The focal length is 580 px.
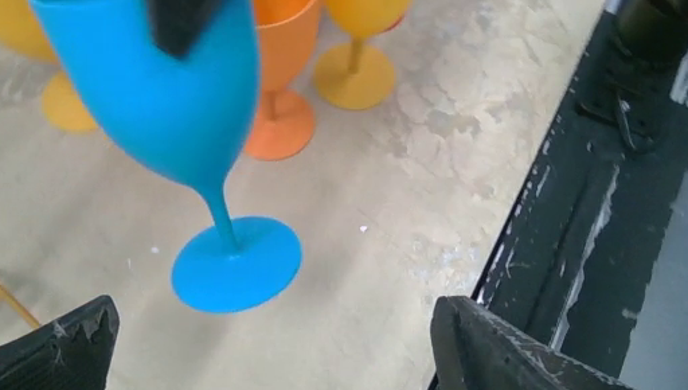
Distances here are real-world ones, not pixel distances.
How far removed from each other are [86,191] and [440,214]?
289 millimetres

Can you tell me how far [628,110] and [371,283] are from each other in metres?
0.272

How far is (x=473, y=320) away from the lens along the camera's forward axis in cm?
13.1

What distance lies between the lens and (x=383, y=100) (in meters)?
0.520

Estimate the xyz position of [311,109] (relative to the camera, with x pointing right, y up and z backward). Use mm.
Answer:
(-30, 75, -510)

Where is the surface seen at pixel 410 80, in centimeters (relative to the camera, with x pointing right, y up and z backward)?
(6.0, 10.4, -53.2)

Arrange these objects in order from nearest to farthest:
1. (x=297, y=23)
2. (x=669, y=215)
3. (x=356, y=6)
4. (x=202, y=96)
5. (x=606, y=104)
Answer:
(x=202, y=96)
(x=297, y=23)
(x=356, y=6)
(x=669, y=215)
(x=606, y=104)

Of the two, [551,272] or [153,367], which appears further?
[551,272]

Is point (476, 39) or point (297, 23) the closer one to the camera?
point (297, 23)

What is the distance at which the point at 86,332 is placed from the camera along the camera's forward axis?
0.123 meters

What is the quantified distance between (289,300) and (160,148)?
0.753ft

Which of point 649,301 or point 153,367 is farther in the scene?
point 649,301

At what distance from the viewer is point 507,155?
1.644ft

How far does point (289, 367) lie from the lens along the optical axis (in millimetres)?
411

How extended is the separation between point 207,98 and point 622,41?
0.450 meters

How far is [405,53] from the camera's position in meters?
0.545

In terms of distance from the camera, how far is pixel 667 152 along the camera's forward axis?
0.500 meters

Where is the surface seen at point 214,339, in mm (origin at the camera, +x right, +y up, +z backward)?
(-95, -106, -417)

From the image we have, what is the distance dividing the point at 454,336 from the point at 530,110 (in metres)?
0.421

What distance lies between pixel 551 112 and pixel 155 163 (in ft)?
1.292

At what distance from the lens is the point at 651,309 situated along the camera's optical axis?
17.18 inches

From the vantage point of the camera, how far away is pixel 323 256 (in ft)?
1.479

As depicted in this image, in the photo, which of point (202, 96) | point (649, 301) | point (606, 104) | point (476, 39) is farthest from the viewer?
point (476, 39)
